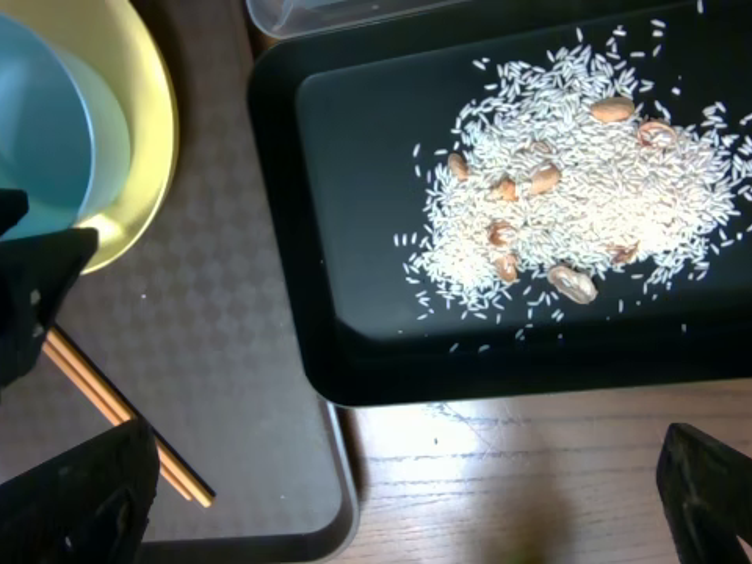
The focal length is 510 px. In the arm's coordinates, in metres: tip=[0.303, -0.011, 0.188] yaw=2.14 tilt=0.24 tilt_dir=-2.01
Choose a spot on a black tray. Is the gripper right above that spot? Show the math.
Black tray: at (362, 91)
Where the gripper would land: (449, 265)
Gap right in the picture ≈ -0.048 m
Gap up in the picture ≈ 0.092 m
Picture right, in the arm's axes = (cos(yaw), sin(yaw)) = (cos(2.14), sin(2.14)) = (-0.539, 0.842)
Picture up, in the arm's axes = (-sin(yaw), cos(yaw)) = (-0.842, -0.539)
Move = gap right · picture right + gap up · picture up = -0.048 · (-0.539, 0.842) + 0.092 · (-0.842, -0.539) = (-0.052, -0.090) m
Goal = tip + move = (0.303, -0.011) + (-0.052, -0.090) = (0.251, -0.101) m
Length of the move = √((-0.052)² + (-0.090)²) = 0.104 m
Lined up (within 0.02 m)? 0.104 ≥ 0.02, so no
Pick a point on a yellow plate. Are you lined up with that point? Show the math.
Yellow plate: at (94, 28)
Where the gripper would land: (449, 265)
Gap right in the picture ≈ -0.198 m
Gap up in the picture ≈ 0.128 m
Picture right, in the arm's axes = (cos(yaw), sin(yaw)) = (cos(2.14), sin(2.14)) = (-0.539, 0.842)
Picture up, in the arm's axes = (-sin(yaw), cos(yaw)) = (-0.842, -0.539)
Move = gap right · picture right + gap up · picture up = -0.198 · (-0.539, 0.842) + 0.128 · (-0.842, -0.539) = (-0.001, -0.236) m
Goal = tip + move = (0.303, -0.011) + (-0.001, -0.236) = (0.302, -0.247) m
Length of the move = √((-0.001)² + (-0.236)²) = 0.236 m
Lined up (within 0.02 m)? 0.236 ≥ 0.02, so no
